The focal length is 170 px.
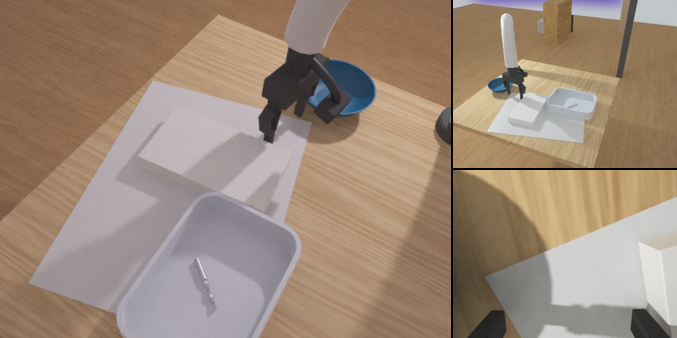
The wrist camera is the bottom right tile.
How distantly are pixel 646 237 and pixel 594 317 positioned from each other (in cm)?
6.5

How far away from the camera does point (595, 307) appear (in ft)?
0.380

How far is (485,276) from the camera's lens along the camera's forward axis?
11.1 centimetres

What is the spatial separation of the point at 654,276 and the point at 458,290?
0.125 meters

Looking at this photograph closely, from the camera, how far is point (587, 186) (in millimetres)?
97

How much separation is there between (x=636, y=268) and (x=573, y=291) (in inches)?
1.76

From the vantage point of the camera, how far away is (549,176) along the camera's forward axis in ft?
0.315

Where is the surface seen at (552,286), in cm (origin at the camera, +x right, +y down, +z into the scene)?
(-0.8, 2.2, 11.2)

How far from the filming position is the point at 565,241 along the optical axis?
0.348 ft

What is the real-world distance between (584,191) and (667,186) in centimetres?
5.0

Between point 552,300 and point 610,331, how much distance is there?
0.160 ft

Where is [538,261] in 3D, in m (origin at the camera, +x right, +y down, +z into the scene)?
(-0.017, 0.005, 0.108)

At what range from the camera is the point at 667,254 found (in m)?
0.078

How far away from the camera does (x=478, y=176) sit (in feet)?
0.318

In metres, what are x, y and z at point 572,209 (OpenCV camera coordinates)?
(0.004, -0.027, 0.101)

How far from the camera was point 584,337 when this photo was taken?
0.123 metres

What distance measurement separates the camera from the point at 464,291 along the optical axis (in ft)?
0.381
